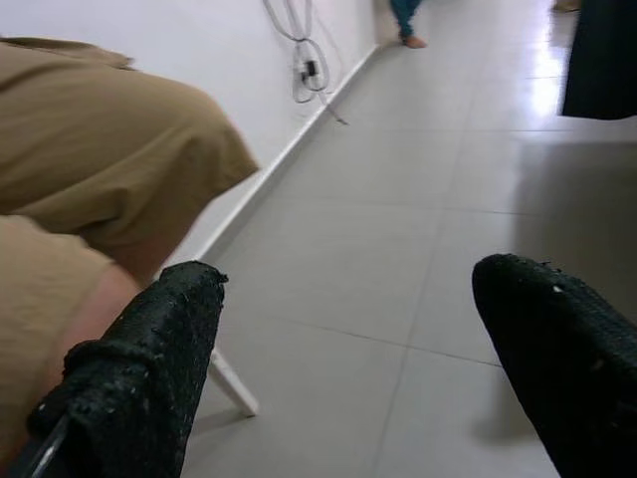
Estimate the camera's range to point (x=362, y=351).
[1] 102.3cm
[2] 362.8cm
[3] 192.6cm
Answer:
[1] 102.3cm
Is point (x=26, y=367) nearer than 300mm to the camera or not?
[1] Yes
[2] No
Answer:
[1] Yes
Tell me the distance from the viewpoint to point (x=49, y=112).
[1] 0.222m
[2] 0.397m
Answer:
[2] 0.397m
